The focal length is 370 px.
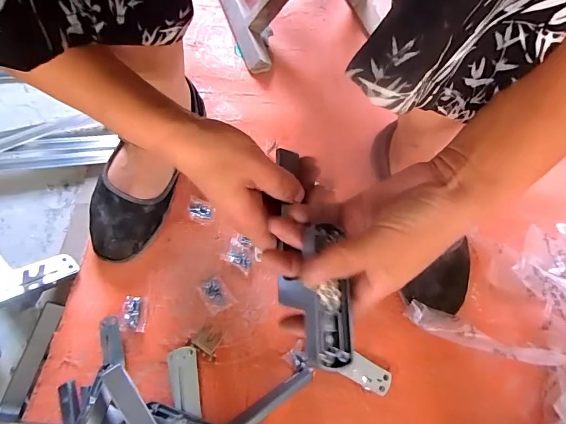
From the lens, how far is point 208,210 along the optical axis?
0.480 metres

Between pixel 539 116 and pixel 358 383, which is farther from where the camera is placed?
pixel 358 383

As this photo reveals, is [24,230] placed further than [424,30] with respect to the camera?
Yes

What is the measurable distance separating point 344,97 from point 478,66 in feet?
1.092

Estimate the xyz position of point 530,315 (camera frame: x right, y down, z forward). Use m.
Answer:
(0.292, 0.123, 0.439)

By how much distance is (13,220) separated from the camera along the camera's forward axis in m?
0.487

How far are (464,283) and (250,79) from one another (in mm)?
420

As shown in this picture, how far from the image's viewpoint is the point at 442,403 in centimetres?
39.7

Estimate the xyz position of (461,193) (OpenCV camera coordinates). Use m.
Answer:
(0.112, -0.011, 0.235)

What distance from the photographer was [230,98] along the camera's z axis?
570 mm

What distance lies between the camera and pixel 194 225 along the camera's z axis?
1.578 feet

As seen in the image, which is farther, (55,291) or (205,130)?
(55,291)

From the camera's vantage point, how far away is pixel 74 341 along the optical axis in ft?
1.360

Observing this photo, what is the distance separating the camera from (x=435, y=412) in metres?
0.394

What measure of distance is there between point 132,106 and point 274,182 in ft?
0.364

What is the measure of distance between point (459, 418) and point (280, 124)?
426 mm

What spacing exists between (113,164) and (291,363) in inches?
12.66

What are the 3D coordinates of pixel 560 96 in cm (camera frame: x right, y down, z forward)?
(16.8, -7.0, 22.9)

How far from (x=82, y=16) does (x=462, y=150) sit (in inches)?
10.03

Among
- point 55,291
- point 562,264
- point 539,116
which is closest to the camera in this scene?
point 539,116

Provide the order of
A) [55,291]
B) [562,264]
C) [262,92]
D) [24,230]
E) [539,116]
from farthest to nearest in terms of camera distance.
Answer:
[262,92], [24,230], [55,291], [562,264], [539,116]

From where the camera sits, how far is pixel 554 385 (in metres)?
0.398

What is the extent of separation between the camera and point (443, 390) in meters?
0.401
